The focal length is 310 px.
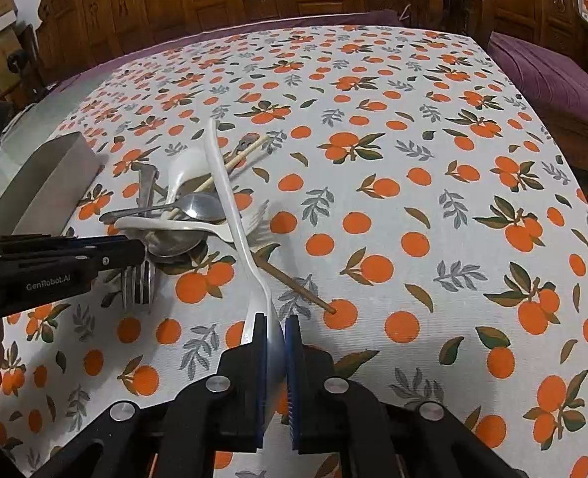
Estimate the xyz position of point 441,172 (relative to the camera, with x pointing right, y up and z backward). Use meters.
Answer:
(0.128, 0.058, -0.241)

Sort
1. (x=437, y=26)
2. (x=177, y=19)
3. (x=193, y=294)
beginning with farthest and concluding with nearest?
(x=177, y=19), (x=437, y=26), (x=193, y=294)

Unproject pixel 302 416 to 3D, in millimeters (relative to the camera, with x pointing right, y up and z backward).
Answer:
(3, -46, -70)

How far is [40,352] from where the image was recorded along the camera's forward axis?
0.187 m

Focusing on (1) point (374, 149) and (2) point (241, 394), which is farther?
(1) point (374, 149)

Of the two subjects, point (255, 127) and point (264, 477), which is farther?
point (255, 127)

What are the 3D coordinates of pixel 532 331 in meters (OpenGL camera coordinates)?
(0.160, -0.059, -0.151)

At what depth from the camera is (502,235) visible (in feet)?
0.646

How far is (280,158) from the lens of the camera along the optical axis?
277mm

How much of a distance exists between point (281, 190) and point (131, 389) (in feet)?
0.624

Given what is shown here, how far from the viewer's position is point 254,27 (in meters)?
0.956

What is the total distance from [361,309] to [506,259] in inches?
4.63

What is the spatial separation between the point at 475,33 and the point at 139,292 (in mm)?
827

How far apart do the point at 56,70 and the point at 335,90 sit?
200.7cm

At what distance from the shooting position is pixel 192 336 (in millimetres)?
186

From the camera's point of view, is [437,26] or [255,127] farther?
[437,26]

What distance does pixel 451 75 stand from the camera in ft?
1.151

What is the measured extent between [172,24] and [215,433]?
1.552 m

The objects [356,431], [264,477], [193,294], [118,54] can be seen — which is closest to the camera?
[356,431]

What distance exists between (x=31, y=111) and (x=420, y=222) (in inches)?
46.75

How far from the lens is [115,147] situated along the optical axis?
0.351 meters

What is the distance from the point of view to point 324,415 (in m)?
0.070

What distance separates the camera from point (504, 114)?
288 millimetres
